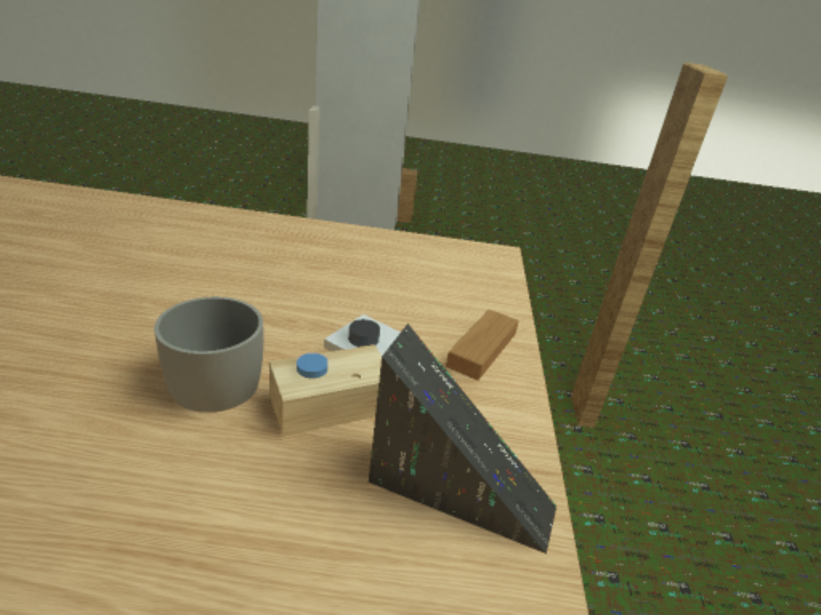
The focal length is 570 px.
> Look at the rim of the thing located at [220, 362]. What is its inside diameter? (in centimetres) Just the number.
8
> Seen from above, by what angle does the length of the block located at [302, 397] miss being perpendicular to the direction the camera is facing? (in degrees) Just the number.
24
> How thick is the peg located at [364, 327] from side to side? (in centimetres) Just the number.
3
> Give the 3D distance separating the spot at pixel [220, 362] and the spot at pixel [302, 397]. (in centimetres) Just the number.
7
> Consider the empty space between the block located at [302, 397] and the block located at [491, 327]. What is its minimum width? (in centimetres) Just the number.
8
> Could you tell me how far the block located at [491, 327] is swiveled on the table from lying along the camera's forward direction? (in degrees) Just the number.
26
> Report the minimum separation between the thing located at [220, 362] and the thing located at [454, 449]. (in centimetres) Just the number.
13
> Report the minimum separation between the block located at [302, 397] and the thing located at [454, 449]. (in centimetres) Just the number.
3
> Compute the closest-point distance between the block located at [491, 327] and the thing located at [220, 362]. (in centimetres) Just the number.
18
